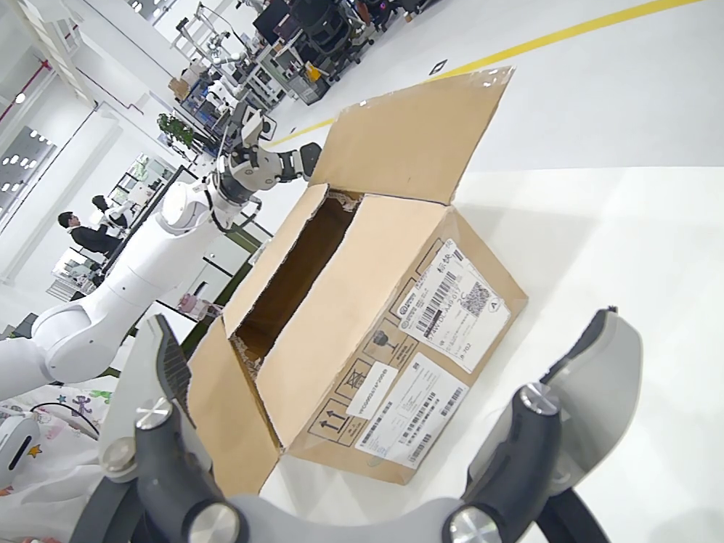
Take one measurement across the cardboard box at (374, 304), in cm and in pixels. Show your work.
Physical size ≈ 32.1 cm
Opposite edges: (286, 451), (500, 96)
Size in the image = sqrt((500 - 286)^2 + (451 - 96)^2) = 415 px
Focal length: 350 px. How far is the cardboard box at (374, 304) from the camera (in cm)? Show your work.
Depth = focal length * physical size / size in the image = 350 * 32.1 / 415 = 27.1 cm
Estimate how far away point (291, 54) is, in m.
3.995
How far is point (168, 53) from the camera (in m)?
5.401
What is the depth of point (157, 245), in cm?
55.7
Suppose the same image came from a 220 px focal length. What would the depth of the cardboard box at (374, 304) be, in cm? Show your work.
Depth = focal length * physical size / size in the image = 220 * 32.1 / 415 = 17.0 cm
